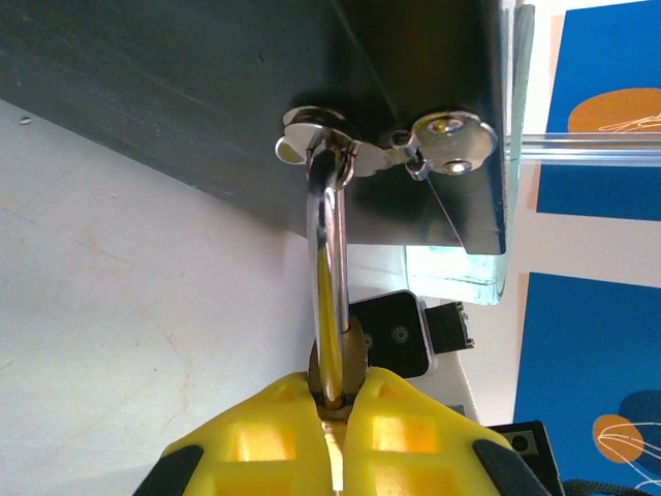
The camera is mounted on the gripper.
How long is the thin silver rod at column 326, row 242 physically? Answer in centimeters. I make the thin silver rod at column 326, row 242 about 4.9 cm.
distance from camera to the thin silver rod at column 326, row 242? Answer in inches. About 2.8 in.
